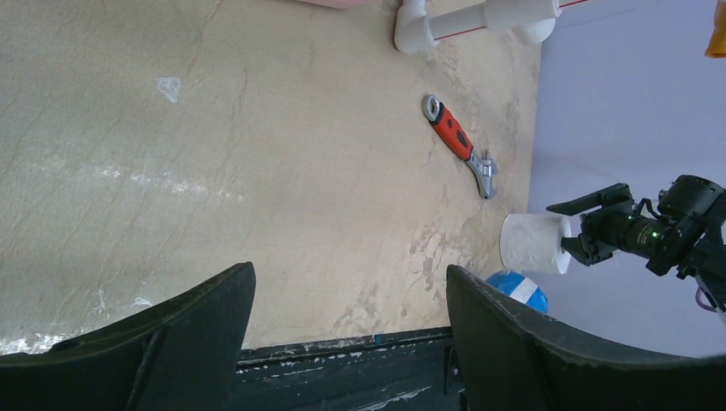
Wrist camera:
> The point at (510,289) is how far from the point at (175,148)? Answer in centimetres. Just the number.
48.5
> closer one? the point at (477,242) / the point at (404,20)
point at (404,20)
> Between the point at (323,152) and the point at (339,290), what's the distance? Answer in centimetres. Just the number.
13.9
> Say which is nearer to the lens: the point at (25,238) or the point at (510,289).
point at (25,238)
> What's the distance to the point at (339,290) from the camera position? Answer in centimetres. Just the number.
37.6
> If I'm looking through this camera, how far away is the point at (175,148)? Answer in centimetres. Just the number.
24.9
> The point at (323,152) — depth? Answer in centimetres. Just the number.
35.2
